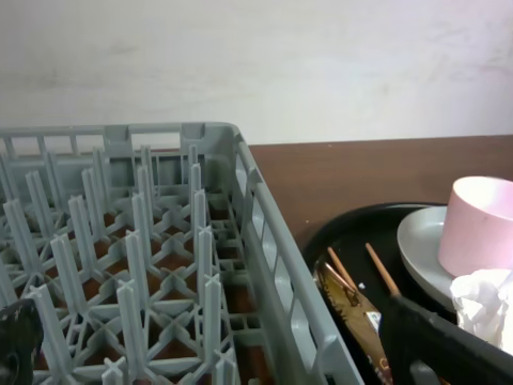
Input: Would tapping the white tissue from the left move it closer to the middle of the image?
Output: No
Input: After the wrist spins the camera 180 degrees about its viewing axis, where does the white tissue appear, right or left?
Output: Left
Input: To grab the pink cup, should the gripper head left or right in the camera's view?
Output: Right
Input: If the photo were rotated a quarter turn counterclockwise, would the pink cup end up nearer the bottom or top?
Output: Top
